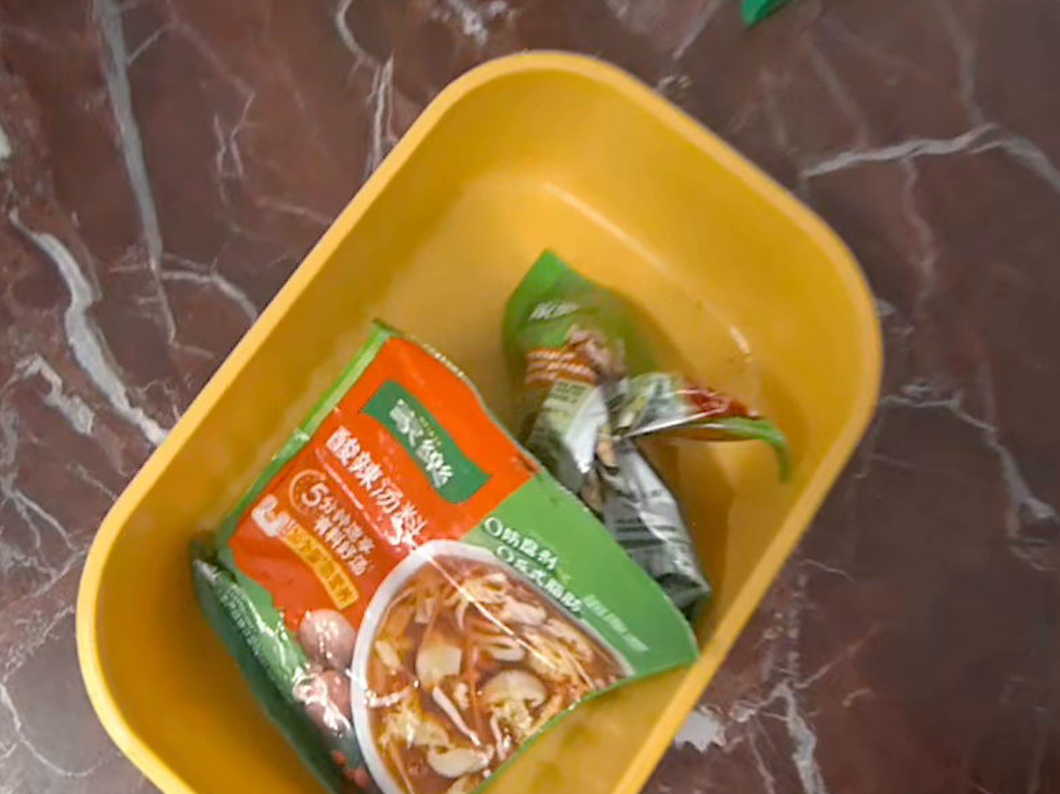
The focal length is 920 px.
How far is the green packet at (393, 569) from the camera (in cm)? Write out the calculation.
Real size ≈ 12.4 cm
Opposite edges: (285, 443), (535, 735)
Apparent size = √((535 - 285)² + (735 - 443)²) = 384 px
Distance = focal length · real size / apparent size = 920 · 12.4 / 384 = 29.7 cm
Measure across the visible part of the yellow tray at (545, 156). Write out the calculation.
Real size ≈ 16.3 cm
Opposite edges: (251, 327), (708, 679)
Apparent size = √((708 - 251)² + (679 - 327)²) = 577 px
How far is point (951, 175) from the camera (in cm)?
36.5
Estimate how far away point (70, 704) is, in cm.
31.7
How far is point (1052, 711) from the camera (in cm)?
32.9
